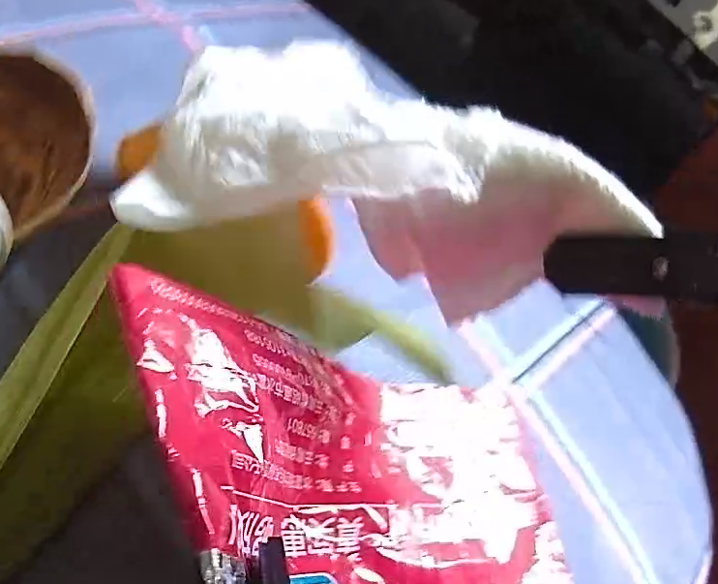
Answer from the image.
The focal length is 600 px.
[request] How far would I have to move to get from pixel (407, 183) to pixel (158, 345) in a straight line?
A. 3.1 inches B. 5.4 inches C. 9.7 inches D. 1.7 inches
[reply] A.
[request] Depth of pixel (495, 254) from the viewer?
A. 18.1 inches B. 29.3 inches C. 7.0 inches D. 11.3 inches
[reply] C.
[request] How far back from the lens is pixel (408, 379)?
A. 5.7 inches B. 15.7 inches C. 3.4 inches D. 9.4 inches
[reply] D.
